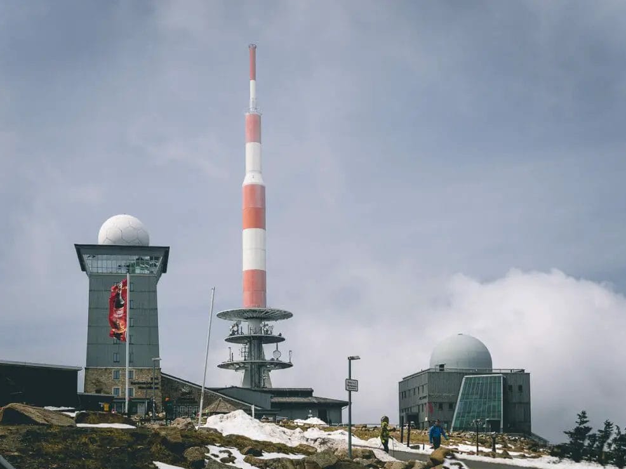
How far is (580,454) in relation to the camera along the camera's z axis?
4156cm

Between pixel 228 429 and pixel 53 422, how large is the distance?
18.6 meters

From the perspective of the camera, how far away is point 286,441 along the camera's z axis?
152 feet

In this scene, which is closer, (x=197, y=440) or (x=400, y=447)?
(x=197, y=440)

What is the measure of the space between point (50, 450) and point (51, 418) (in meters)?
3.98

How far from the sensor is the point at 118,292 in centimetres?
5577

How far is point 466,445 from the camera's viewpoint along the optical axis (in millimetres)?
53299

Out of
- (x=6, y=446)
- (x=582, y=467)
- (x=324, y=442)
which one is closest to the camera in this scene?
(x=6, y=446)

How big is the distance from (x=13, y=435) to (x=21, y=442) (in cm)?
71

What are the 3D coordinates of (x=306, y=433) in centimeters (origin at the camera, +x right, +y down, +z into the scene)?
(-44, 1312, 5736)

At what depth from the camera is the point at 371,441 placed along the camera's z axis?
176 ft

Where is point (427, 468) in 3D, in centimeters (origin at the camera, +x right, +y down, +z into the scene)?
(451, 921, 3418)

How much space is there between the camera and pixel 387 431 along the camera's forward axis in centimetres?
4218

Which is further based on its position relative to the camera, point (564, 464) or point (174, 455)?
point (564, 464)

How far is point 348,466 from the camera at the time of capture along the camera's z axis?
32.2m

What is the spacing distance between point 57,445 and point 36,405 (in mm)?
12621

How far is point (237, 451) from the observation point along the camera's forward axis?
107ft

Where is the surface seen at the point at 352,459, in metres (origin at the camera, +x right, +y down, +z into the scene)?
(1.55, 8.78, 33.95)

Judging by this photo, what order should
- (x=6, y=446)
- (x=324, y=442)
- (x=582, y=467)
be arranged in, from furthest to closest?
1. (x=324, y=442)
2. (x=582, y=467)
3. (x=6, y=446)

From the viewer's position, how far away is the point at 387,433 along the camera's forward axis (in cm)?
4190

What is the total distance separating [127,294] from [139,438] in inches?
958

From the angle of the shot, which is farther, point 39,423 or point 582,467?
point 582,467

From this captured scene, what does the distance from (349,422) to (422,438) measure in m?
24.7
